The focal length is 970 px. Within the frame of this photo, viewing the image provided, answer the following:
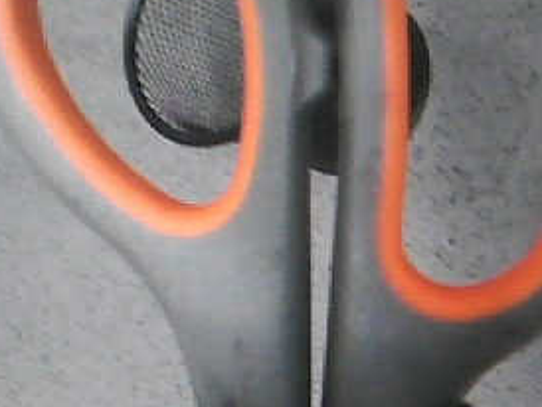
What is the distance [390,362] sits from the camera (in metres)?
0.107

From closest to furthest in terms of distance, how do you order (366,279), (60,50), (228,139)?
(366,279) → (228,139) → (60,50)

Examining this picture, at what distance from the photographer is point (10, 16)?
4.28 inches

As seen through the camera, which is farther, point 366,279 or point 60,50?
point 60,50

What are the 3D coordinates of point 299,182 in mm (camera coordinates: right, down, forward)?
(3, -2, 108)

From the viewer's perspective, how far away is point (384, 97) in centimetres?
10.2

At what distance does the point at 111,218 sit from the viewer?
0.112 meters

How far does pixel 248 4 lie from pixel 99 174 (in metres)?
0.025

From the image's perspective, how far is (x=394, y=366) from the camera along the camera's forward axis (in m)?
0.107

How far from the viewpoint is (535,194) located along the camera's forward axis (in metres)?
0.377

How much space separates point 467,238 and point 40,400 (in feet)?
0.854

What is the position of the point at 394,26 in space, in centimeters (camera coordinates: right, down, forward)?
(1.3, -1.9, 10.2)

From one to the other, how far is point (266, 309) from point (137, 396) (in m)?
0.391

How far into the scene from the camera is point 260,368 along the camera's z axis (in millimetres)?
111

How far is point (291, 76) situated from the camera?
104mm

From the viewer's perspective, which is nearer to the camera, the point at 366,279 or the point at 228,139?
the point at 366,279

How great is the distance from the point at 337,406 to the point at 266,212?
0.078ft

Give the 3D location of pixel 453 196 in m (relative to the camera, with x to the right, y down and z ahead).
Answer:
(0.075, -0.003, 0.398)

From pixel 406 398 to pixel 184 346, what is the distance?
2.6 centimetres

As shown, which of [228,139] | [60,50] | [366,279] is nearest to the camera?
[366,279]

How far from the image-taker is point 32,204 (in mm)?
554

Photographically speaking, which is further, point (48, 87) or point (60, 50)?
point (60, 50)

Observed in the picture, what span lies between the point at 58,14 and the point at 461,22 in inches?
10.09
